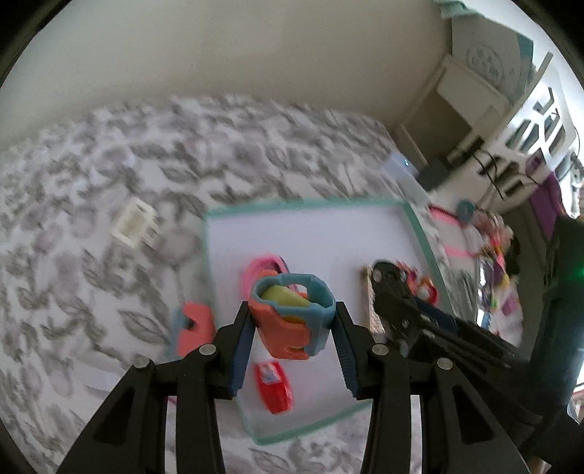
1. please estimate depth for the white clip at x=133, y=222
No need to be exact.
~19 centimetres.
2. please estimate depth for the spot at pixel x=149, y=366
No need to be exact.
~6 centimetres.
3. please estimate depth for the spot at pixel x=248, y=425
No need to be exact.
~15 centimetres.
4. please estimate depth for the spot at pixel x=176, y=313
No need to be exact.
~18 centimetres.
